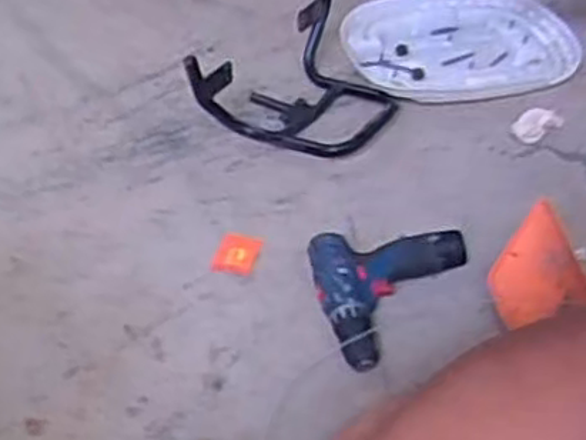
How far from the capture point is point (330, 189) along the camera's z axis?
1246 millimetres

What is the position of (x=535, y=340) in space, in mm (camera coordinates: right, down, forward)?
(103, 51, 385)

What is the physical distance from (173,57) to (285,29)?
21.1 cm

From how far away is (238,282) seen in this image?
1.122 meters

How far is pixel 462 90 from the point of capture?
4.612 feet

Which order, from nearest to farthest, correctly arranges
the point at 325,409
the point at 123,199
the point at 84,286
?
the point at 325,409 → the point at 84,286 → the point at 123,199

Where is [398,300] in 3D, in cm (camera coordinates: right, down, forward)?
(12.5, 9.6, 106.8)

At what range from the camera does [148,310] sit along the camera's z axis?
106.1 cm

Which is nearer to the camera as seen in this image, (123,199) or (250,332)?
(250,332)

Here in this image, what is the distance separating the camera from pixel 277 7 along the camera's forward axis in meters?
1.630

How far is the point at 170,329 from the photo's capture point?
104.2 centimetres

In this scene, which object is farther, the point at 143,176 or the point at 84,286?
the point at 143,176

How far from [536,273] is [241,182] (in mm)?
414

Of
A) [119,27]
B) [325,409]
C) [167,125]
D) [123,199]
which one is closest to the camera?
[325,409]

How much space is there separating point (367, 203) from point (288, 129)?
21.8cm

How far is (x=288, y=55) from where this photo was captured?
59.89 inches

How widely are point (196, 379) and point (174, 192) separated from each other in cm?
33.4

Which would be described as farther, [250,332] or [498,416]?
[250,332]

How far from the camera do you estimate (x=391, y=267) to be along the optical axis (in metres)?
1.089

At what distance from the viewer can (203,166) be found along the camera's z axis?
1278 mm

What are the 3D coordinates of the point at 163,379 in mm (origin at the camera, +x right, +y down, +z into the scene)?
(-145, 177, 993)

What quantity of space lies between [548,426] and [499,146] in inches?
39.45

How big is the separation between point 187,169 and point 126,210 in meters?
0.117
